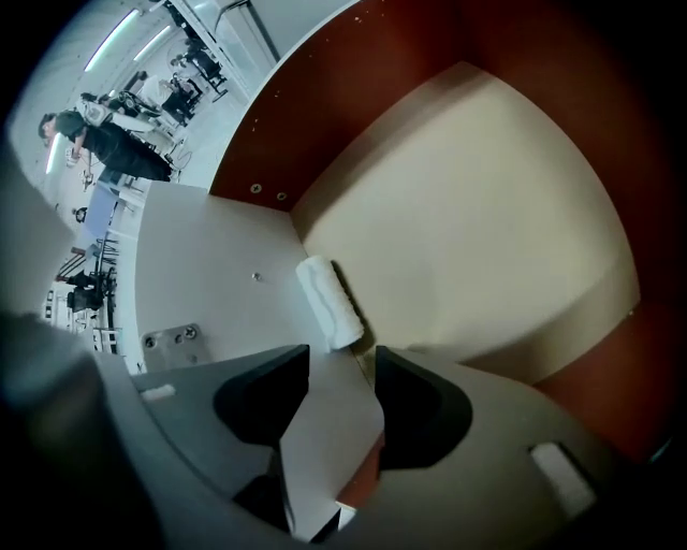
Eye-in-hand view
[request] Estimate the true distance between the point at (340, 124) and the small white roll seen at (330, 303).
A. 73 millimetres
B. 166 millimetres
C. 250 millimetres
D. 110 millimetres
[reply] B
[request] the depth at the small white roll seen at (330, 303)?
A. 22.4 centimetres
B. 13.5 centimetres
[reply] B
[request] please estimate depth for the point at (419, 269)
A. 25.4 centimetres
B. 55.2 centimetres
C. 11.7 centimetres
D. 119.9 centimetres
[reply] C
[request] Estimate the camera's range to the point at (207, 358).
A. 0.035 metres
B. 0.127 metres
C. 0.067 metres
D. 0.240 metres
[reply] C
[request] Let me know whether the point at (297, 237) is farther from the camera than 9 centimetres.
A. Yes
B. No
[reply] A
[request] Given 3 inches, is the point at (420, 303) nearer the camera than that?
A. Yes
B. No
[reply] B
